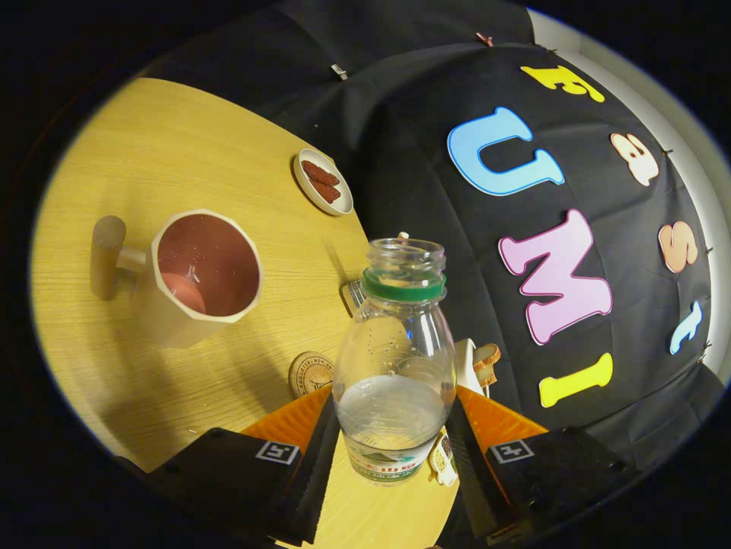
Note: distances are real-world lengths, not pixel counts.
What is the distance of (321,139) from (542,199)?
782mm

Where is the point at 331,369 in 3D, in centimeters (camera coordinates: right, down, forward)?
(-4.7, 14.0, 30.2)

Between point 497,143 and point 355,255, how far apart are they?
0.56m

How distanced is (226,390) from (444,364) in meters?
0.20

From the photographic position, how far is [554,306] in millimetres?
536

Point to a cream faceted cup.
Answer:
[202, 279]

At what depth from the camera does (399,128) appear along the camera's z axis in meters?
0.68

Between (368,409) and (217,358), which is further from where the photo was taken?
(217,358)

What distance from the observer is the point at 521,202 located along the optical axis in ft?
1.82

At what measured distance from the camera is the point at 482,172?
1.930 feet

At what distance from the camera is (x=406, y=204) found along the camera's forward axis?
0.69 meters

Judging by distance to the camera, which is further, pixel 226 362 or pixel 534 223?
pixel 534 223

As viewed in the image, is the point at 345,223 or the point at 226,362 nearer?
the point at 226,362

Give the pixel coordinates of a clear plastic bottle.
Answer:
(397, 359)

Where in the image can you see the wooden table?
[153,152]

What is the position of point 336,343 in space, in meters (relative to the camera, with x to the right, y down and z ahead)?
(-0.044, 0.114, 0.349)

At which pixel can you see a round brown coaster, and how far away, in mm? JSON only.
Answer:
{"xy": [311, 372], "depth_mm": 272}

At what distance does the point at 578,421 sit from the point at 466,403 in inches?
38.87

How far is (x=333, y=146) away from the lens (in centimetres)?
79.5

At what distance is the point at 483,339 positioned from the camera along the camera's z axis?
2.037 ft

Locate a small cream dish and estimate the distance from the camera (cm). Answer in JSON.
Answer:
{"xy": [323, 182], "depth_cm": 60.2}

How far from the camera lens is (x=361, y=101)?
71.9 cm
